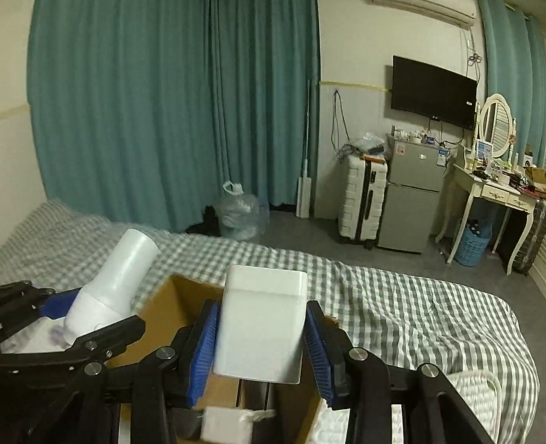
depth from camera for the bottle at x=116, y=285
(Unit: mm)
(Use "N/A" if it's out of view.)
141 mm.

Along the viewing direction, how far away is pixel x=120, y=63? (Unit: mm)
974 mm.

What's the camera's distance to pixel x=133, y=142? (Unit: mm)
1236 mm.

